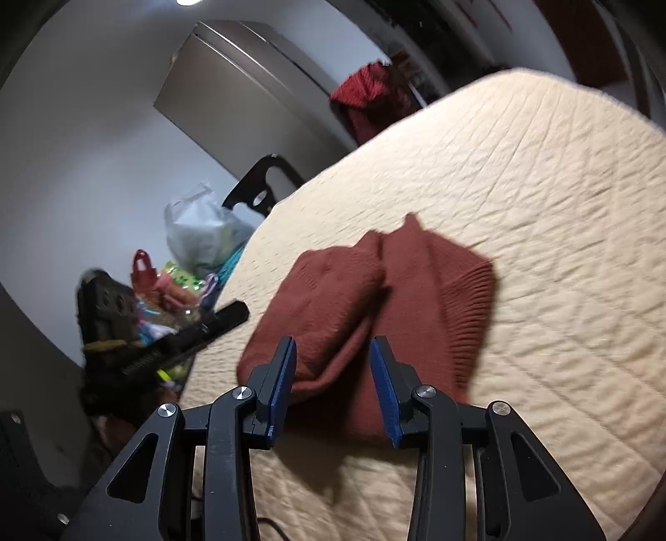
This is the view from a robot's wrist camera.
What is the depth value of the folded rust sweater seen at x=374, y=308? About 18.3 centimetres
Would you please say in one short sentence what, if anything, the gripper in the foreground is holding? The gripper's jaws are open and it isn't holding anything.
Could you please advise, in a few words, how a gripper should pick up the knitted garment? Pinch a fold gently and lift slowly.
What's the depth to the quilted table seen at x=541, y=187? About 14.5 centimetres
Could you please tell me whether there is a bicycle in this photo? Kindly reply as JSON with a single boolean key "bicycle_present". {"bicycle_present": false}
